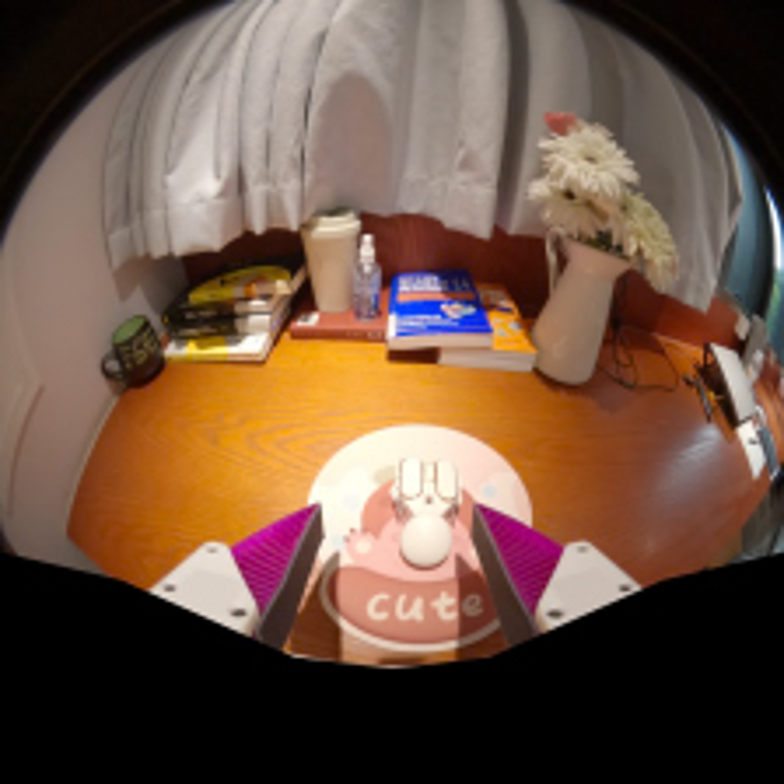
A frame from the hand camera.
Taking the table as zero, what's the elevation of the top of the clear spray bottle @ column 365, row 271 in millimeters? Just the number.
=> 148
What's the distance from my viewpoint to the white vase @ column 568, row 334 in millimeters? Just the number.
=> 382
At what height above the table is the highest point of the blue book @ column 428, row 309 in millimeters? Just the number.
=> 62
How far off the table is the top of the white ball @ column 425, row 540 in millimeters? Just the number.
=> 32
